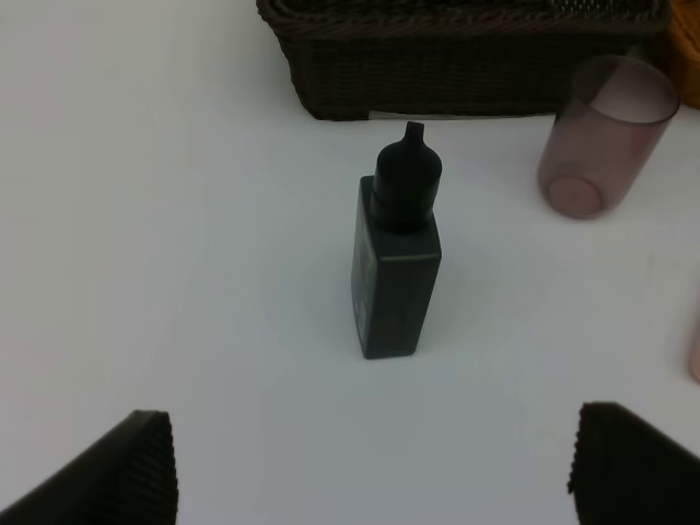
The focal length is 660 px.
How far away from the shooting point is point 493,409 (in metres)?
0.397

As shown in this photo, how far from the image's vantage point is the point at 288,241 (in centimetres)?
46.7

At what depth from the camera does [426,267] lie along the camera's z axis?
33.5 cm

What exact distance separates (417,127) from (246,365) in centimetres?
17.9

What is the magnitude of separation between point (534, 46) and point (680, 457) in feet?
1.435

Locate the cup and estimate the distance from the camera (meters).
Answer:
(607, 136), 0.426 meters

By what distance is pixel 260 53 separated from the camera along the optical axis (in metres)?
0.596

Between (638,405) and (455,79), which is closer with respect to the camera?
(638,405)

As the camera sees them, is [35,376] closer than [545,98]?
Yes

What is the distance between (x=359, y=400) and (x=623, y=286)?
0.204 meters

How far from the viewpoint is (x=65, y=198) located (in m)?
0.478

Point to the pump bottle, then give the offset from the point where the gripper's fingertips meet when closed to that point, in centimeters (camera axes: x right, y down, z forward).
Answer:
[396,268], offset (1.7, -2.9, 20.9)

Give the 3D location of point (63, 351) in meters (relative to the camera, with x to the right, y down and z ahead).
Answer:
(-0.176, 0.052, 0.403)

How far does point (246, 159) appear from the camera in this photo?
0.514 m

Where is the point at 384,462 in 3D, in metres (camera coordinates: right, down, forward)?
(0.016, 0.110, 0.373)

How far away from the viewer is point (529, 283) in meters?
0.456

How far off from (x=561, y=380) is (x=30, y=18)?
552mm

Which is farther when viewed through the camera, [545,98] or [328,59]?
[545,98]

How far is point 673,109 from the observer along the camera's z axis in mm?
422
